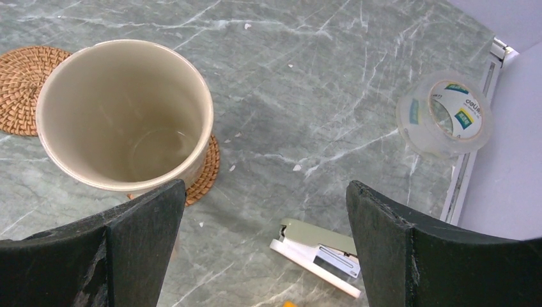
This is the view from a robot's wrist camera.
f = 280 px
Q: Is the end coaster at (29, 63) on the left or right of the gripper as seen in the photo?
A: left
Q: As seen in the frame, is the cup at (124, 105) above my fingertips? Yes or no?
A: yes
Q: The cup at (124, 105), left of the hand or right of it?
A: left
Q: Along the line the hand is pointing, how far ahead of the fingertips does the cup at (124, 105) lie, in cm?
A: 8.5 cm
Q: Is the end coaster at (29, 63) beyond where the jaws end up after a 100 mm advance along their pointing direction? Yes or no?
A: yes
